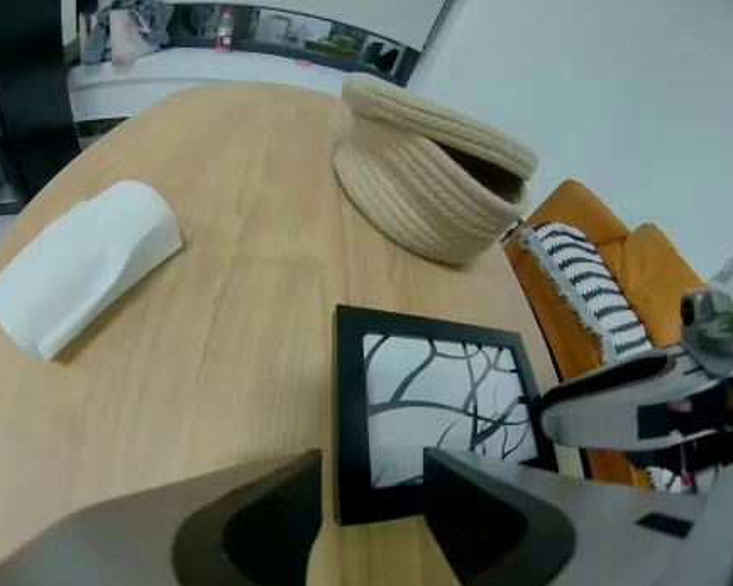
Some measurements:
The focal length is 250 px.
Looking at this photo, what's the depth of the spot at (259, 158)? Tell me briefly.
Answer:
Depth: 24.0 cm.
Locate the woven basket and estimate the distance from the camera (cm).
Answer:
(430, 185), 17.2 cm
